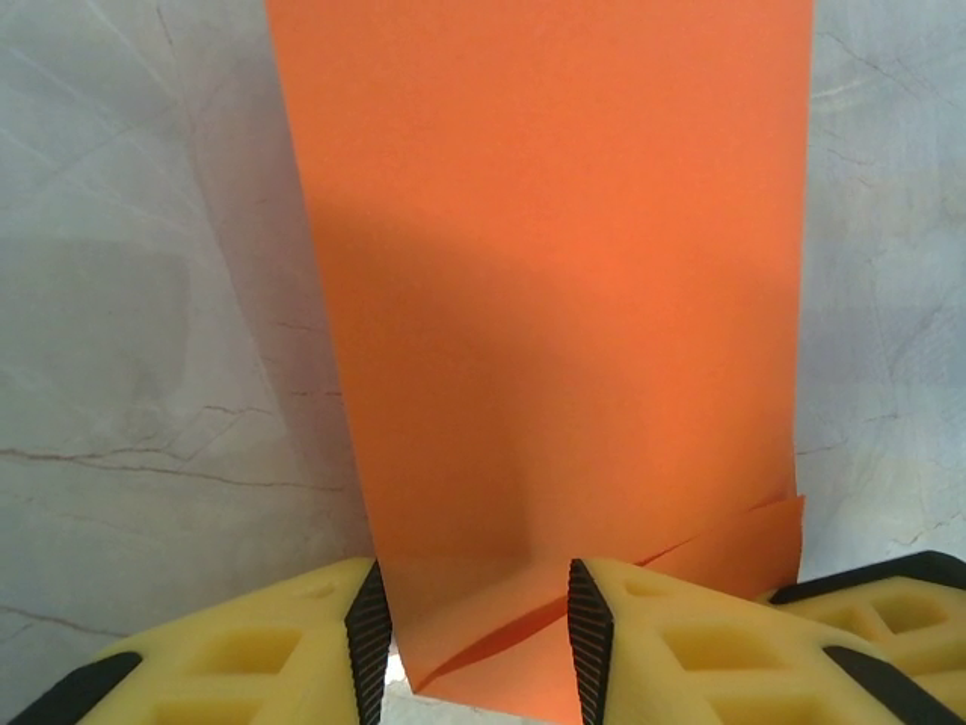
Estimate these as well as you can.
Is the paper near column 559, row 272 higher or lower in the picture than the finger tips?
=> In the picture, the paper near column 559, row 272 appears higher than the finger tips.
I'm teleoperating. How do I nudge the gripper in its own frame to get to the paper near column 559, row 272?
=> 1.5cm right, 3.9cm up and 3.8cm forward, relative to the hand.
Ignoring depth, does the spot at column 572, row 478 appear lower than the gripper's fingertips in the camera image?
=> No.
